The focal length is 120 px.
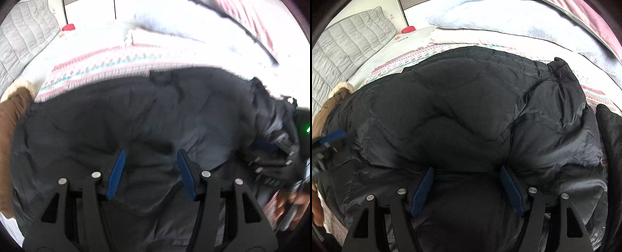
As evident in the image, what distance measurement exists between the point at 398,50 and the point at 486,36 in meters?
0.62

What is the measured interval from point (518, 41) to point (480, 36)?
0.367ft

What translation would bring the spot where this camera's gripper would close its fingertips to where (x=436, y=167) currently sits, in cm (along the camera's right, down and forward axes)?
(-3.2, -0.4, -1.2)

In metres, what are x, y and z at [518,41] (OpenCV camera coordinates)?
(0.140, -0.252, 0.226)

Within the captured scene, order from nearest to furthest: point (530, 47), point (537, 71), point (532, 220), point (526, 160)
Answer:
point (532, 220)
point (526, 160)
point (537, 71)
point (530, 47)

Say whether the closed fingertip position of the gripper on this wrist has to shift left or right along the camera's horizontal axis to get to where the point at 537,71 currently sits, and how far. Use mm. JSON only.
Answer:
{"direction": "right", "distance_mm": 116}

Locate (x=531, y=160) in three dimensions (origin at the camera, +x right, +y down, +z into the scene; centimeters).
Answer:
(6.6, 2.6, 10.7)

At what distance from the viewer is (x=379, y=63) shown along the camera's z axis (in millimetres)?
485

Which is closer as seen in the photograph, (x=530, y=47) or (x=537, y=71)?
(x=537, y=71)

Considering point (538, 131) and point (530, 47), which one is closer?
point (538, 131)

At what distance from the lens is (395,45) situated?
25.35 inches

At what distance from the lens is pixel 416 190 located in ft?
0.26

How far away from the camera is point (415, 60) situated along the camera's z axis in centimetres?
35.0

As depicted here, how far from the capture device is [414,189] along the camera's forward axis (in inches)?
3.11

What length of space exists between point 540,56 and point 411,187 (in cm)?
37.7

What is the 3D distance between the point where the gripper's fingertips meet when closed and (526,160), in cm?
6.3

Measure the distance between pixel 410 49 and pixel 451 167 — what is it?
0.67 meters

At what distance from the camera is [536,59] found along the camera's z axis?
236 mm

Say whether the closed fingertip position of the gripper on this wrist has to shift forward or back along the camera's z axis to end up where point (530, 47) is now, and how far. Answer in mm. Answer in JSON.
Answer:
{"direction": "forward", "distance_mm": 93}

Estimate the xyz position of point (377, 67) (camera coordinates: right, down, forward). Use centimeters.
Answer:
(-50.0, -38.1, 45.3)

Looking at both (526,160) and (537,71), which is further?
(537,71)

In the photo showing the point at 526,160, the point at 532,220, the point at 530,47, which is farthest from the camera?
the point at 530,47

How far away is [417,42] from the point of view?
521mm

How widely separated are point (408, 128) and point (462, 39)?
34.9 cm

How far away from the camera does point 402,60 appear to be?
0.40 meters

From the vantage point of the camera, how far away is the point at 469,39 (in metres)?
0.28
